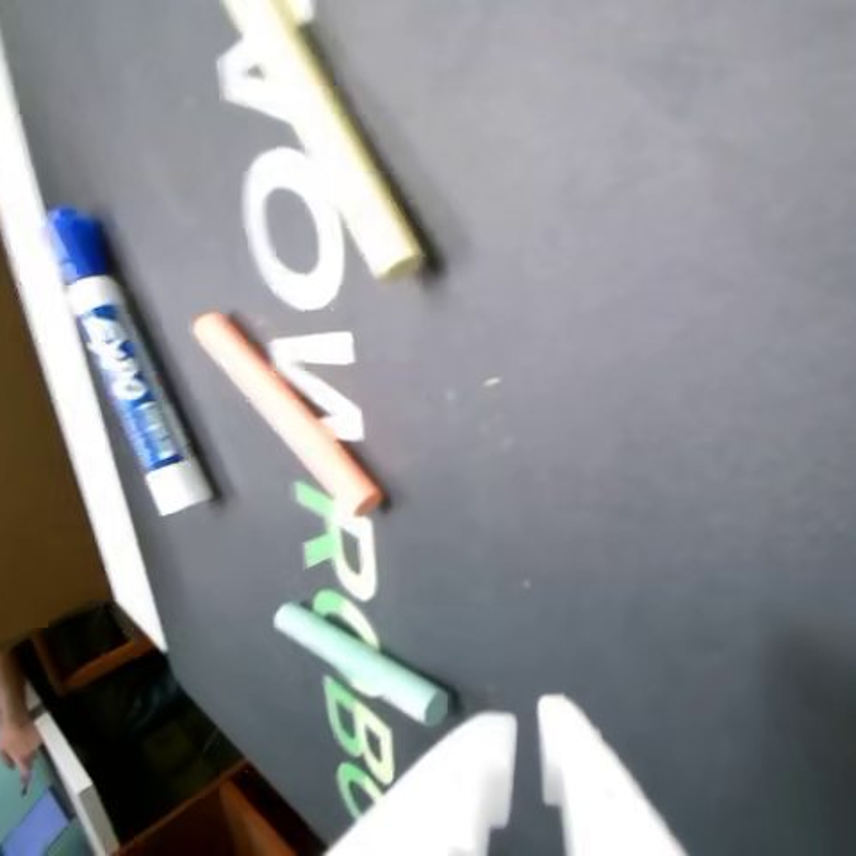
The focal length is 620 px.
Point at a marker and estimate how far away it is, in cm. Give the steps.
Location: (123, 361)
Opposite edges: (60, 208), (186, 508)
Apparent size = sqrt((186 - 60)**2 + (508 - 208)**2) = 325 px
Physical size ~ 11.9 cm
Distance from the camera = focal length * physical size / apparent size = 620 * 11.9 / 325 = 22.7 cm
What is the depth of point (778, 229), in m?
0.09
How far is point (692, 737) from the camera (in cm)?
12.4
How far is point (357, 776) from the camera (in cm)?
24.4
